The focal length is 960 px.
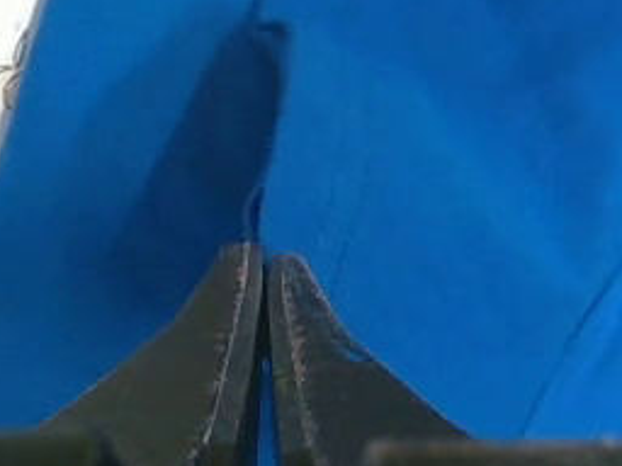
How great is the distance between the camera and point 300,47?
196 mm

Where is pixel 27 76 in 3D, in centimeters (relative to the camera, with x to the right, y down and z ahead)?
(-5.4, -3.0, 17.9)

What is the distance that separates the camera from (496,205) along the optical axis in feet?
0.719

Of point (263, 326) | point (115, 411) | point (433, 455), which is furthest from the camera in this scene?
point (263, 326)

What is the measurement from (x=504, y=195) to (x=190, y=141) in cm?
7.4

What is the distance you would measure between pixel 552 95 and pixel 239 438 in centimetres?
16.1

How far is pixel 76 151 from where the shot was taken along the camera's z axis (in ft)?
0.612

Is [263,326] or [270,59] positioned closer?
[263,326]

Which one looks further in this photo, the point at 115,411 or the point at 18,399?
the point at 18,399

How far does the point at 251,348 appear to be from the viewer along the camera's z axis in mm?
105

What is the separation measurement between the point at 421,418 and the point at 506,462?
0.052 m

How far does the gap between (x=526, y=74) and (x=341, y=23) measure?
0.046 m

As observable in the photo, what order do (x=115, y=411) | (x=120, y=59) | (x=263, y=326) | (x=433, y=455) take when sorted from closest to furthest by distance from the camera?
(x=433, y=455) < (x=115, y=411) < (x=263, y=326) < (x=120, y=59)

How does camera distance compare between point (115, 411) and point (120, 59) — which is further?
point (120, 59)

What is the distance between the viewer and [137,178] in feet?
0.633

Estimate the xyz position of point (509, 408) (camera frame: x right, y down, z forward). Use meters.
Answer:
(0.047, 0.042, 0.234)

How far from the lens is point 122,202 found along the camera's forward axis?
192mm

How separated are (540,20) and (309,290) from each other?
0.121 m

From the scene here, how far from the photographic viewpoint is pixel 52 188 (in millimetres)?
185

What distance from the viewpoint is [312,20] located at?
0.204m

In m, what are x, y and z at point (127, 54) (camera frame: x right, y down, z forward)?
(-0.037, -0.036, 0.187)

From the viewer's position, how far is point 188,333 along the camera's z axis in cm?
10.6

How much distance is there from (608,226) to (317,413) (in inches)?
6.73
